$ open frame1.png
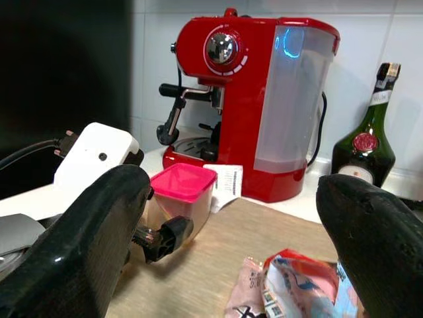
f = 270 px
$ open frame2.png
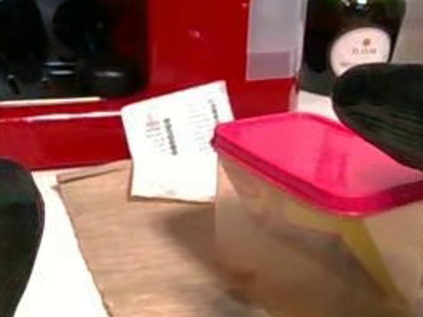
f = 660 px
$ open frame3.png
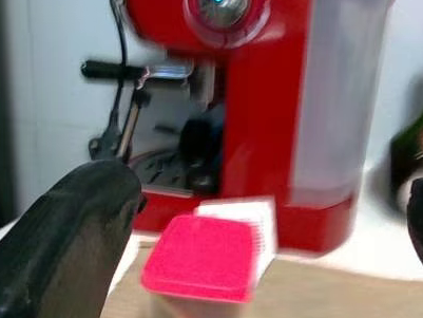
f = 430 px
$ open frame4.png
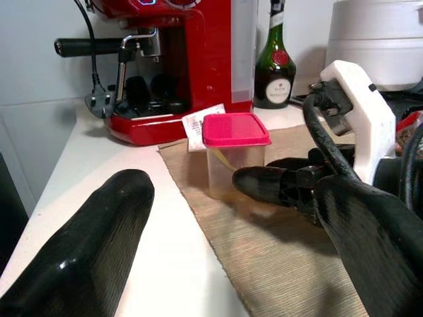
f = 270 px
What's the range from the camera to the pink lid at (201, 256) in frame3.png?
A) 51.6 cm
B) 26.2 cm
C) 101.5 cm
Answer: B) 26.2 cm
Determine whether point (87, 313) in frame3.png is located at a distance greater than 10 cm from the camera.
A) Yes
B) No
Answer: B) No
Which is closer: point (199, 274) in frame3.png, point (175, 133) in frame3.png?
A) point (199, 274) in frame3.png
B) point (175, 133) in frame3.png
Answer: A) point (199, 274) in frame3.png
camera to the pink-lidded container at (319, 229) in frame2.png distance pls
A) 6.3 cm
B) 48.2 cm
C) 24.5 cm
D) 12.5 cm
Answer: C) 24.5 cm
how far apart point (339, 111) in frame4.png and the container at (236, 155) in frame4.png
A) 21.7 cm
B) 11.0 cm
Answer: B) 11.0 cm
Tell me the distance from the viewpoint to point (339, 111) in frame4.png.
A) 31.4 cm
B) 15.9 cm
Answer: B) 15.9 cm
